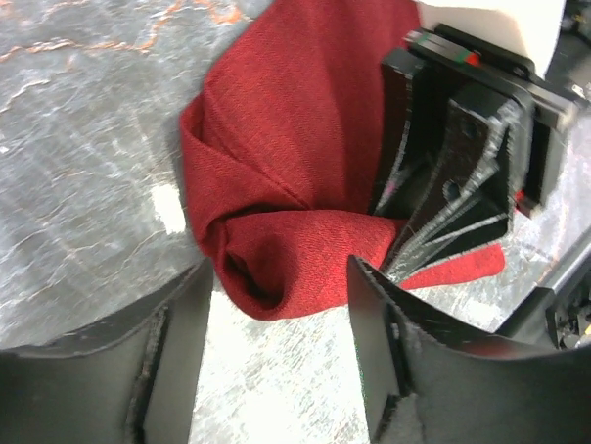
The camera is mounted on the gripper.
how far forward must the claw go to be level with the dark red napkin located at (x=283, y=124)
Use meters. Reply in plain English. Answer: To be level with the dark red napkin located at (x=283, y=124), the gripper must still advance 0.09 m.
